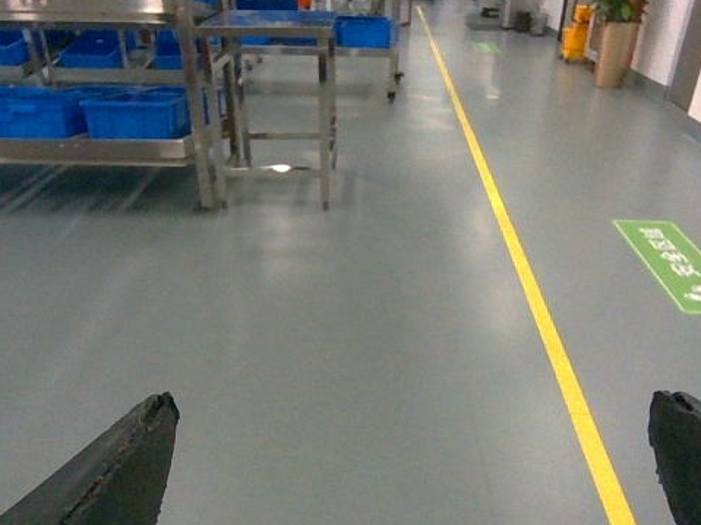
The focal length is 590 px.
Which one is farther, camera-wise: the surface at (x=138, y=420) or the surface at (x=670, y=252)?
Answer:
the surface at (x=670, y=252)
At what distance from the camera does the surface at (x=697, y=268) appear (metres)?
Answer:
~2.24 m
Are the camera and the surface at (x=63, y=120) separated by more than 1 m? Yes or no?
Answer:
yes
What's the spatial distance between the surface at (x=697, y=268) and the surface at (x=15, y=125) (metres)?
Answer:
~2.79 m
